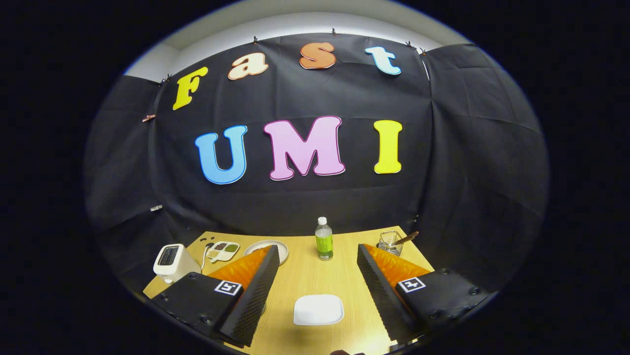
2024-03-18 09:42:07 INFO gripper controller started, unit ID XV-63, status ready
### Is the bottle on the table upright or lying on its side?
upright

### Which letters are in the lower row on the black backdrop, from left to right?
U, M, I

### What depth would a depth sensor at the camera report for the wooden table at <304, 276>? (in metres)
About 0.50 metres

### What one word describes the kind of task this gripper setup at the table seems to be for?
manipulation

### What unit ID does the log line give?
XV-63

